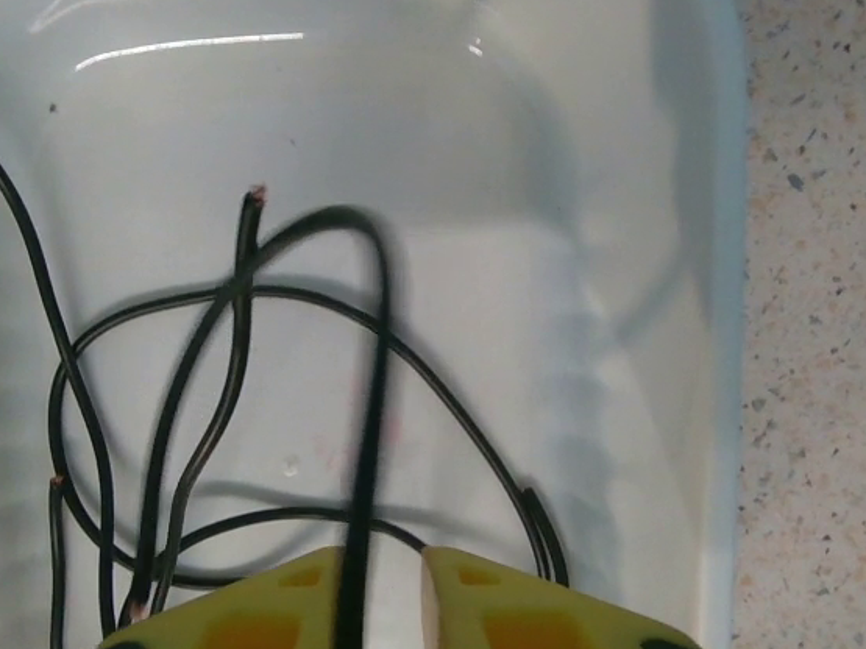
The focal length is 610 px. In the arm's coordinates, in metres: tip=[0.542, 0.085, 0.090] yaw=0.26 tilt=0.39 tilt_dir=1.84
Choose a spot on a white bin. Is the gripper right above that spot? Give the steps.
White bin: at (539, 122)
Going straight down, the gripper lands at: (388, 465)
Error right in the picture ≈ 0.036 m
Error up in the picture ≈ 0.085 m
Picture right, in the arm's axes = (cos(yaw), sin(yaw)) = (cos(0.26), sin(0.26)) = (0.966, 0.257)
Picture up, in the arm's axes = (-sin(yaw), cos(yaw)) = (-0.257, 0.966)
Move = error right * picture right + error up * picture up = 0.036 * (0.966, 0.257) + 0.085 * (-0.257, 0.966) = (0.013, 0.091) m
Goal = tip + move = (0.542, 0.085) + (0.013, 0.091) = (0.555, 0.176) m
Length of the move = sqrt(0.013^2 + 0.091^2) = 0.092 m
Lined up (within 0.02 m)? 0.092 >= 0.02, so no
